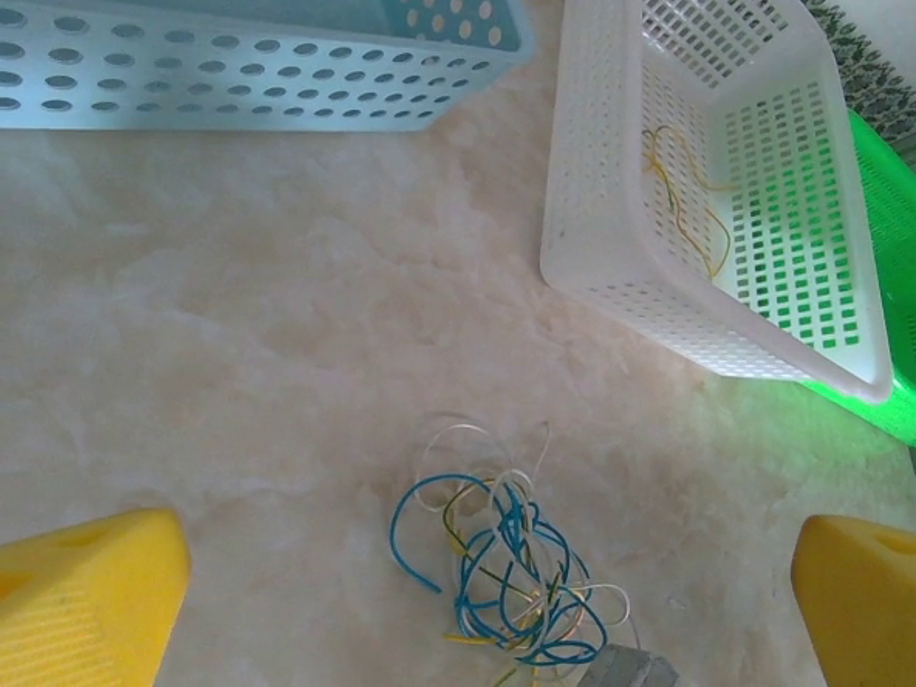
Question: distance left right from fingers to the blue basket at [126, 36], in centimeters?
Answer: left: 11.2 cm

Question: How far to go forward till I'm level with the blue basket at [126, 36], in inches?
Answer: around 5.3 in

